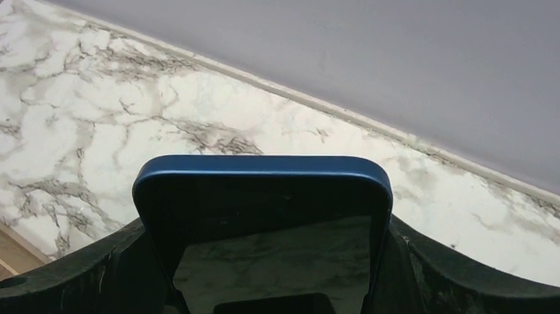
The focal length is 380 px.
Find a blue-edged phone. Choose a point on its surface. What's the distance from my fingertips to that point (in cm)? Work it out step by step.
Where the fingertips would meet: pixel (270, 211), depth ≈ 14.9 cm
Blue-edged phone: pixel (267, 241), depth ≈ 11.3 cm
Forward = object depth - fingertip depth = 11.3 - 14.9 = -3.6 cm
Right of the fingertips ≈ 0.1 cm
Down from the fingertips ≈ 0.4 cm
Straight-line distance = √(forward² + right² + down²) = √((-3.6)² + 0.1² + 0.4²) = 3.6 cm
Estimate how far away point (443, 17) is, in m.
0.27
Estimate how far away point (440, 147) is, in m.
0.39
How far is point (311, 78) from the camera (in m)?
0.40
